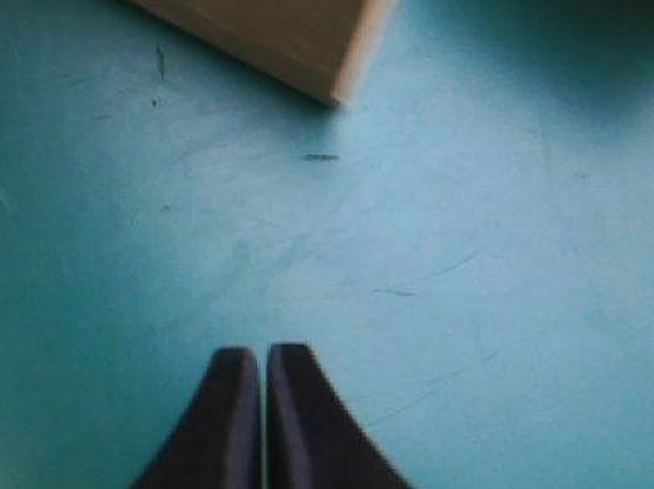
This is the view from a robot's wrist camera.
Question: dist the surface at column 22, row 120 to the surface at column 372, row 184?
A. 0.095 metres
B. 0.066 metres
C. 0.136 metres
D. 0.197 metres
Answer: A. 0.095 metres

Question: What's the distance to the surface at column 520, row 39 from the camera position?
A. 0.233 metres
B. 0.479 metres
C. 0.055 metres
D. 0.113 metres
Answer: A. 0.233 metres

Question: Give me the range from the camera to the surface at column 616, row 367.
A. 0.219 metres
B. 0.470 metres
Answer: A. 0.219 metres

